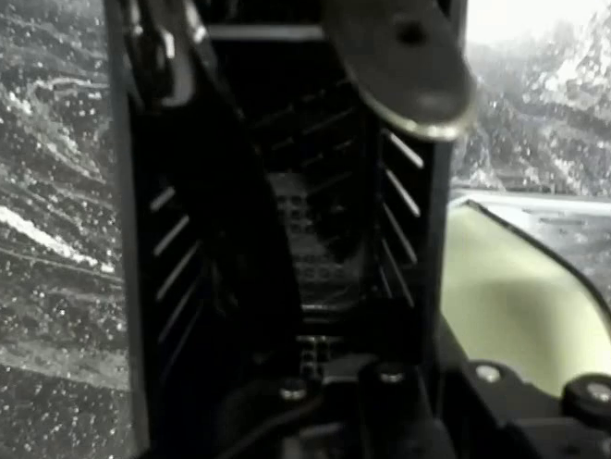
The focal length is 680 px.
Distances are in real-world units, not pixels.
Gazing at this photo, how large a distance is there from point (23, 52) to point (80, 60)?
0.99 inches

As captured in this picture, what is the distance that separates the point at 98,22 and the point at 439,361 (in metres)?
0.24

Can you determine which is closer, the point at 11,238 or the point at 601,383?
the point at 601,383

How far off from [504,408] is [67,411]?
284 millimetres

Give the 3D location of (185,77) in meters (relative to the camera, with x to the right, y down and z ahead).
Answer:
(-0.023, -0.028, 0.129)

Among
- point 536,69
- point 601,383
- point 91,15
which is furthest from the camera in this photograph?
point 536,69

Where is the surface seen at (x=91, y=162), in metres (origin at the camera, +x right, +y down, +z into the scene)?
(-0.101, -0.031, 0.317)

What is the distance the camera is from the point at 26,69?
305 mm

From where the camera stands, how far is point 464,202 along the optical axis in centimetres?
31.2

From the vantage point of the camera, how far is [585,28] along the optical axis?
1.088 feet

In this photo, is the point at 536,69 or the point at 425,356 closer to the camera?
the point at 425,356

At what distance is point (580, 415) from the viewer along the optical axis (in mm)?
117

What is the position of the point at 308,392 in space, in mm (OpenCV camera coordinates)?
(0, 29, 118)

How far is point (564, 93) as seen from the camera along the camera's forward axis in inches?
13.26

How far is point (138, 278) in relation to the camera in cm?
13.6

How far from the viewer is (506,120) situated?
1.102ft

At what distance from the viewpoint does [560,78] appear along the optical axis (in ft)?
1.10

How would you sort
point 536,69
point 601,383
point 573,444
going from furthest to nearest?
point 536,69 > point 601,383 > point 573,444

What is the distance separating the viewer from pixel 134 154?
0.13 meters

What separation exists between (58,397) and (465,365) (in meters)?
0.27

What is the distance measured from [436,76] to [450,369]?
5.6 cm

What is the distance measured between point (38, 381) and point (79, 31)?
0.17 m
